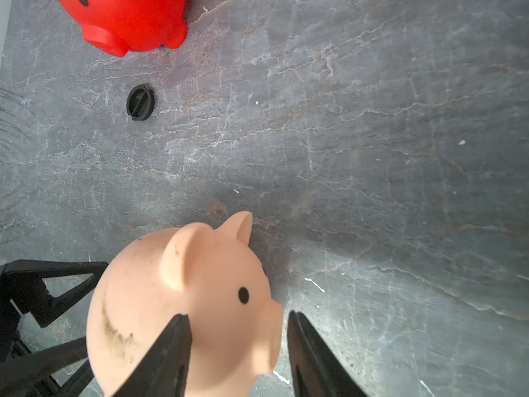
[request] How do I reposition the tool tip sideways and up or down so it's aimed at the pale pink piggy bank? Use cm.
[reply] left: 2.6 cm, then up: 1.0 cm
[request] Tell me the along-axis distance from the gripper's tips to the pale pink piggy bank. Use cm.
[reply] 1.3 cm
